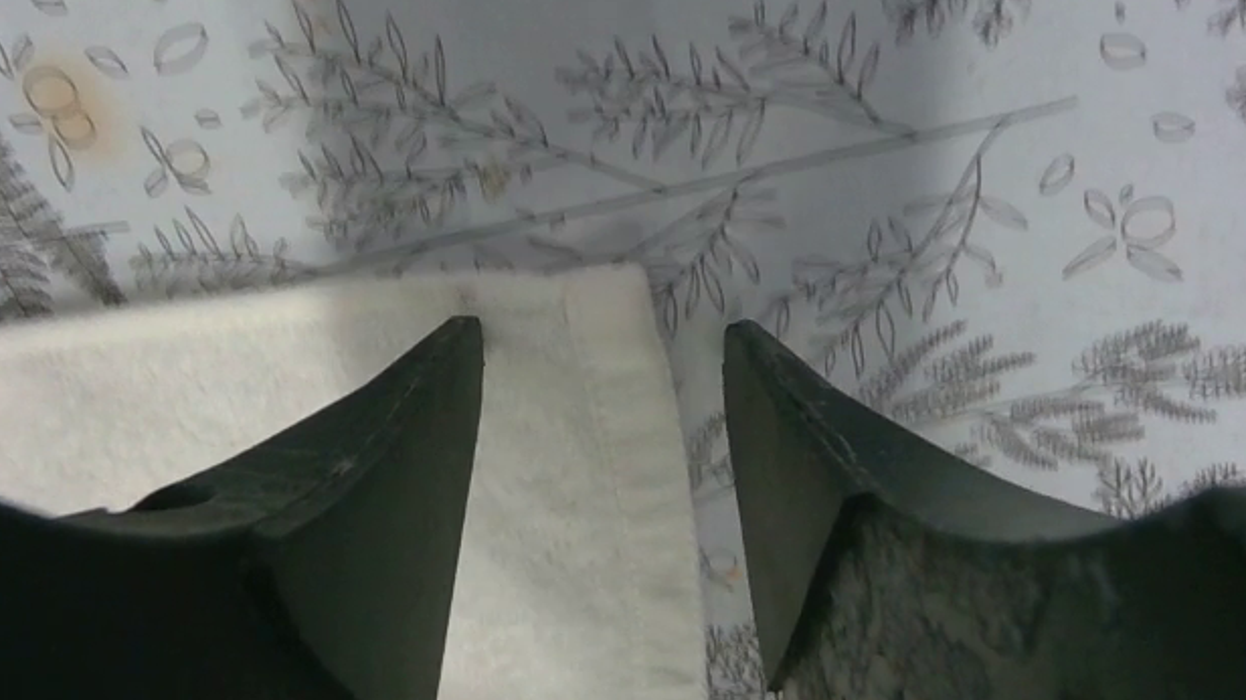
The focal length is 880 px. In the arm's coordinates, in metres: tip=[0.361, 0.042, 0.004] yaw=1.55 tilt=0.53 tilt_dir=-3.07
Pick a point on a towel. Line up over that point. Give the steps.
Towel: pixel (75, 411)
Spot straight below the gripper: (600, 325)
Offset right in the image ≈ -0.100 m
Offset up in the image ≈ -0.021 m
Image right, in the arm's axes = (cos(yaw), sin(yaw)) = (cos(1.55), sin(1.55)) = (0.021, 1.000)
Image up, in the arm's axes = (-sin(yaw), cos(yaw)) = (-1.000, 0.021)
Move = offset right × image right + offset up × image up = -0.100 × (0.021, 1.000) + (-0.021) × (-1.000, 0.021) = (0.019, -0.100) m
Goal = tip + move = (0.361, 0.042) + (0.019, -0.100) = (0.380, -0.058) m
Length of the move = √(0.019² + (-0.100)²) = 0.102 m
Lined up to begin with (within 0.02 m)? 0.102 ≥ 0.02, so no
